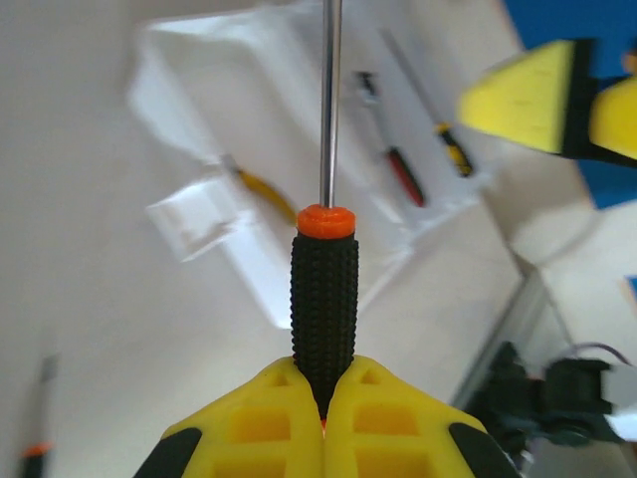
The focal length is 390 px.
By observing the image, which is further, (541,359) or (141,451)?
(541,359)

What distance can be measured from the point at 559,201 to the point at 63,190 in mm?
714

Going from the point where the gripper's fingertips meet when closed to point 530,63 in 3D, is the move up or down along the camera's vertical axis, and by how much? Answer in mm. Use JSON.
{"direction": "up", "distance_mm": 125}

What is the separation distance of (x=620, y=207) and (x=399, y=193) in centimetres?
46.0

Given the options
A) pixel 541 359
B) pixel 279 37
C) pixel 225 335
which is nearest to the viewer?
pixel 225 335

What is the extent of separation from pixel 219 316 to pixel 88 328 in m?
0.096

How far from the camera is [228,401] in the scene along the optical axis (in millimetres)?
72

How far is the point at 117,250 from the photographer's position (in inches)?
11.32

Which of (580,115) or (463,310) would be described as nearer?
(580,115)

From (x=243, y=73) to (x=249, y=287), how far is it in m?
0.222

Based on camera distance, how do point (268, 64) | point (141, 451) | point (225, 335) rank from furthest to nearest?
point (268, 64)
point (225, 335)
point (141, 451)

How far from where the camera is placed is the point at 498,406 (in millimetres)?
484

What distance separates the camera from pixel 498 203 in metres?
0.734

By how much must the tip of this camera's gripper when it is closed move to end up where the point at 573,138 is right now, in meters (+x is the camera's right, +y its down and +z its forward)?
(0.137, -0.089, 0.117)

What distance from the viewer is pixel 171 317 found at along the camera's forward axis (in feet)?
0.981

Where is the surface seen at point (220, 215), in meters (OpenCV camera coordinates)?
(-0.075, -0.017, 0.298)

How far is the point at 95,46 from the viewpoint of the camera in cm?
31.6

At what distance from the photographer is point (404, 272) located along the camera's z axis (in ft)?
1.603

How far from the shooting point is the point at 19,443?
22.7 cm

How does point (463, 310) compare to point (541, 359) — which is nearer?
point (463, 310)

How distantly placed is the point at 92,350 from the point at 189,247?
94 millimetres

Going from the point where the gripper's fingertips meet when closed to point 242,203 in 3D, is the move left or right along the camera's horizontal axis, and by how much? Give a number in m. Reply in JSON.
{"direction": "left", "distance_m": 0.057}

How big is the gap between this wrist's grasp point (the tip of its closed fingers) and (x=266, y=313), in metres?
0.265

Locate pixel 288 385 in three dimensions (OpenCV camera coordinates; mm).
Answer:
(-6, 30, 79)

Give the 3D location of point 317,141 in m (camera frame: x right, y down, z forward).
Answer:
(-0.002, -0.106, 0.430)

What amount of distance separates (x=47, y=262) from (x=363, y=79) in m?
0.310

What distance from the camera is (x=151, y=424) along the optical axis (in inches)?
10.69
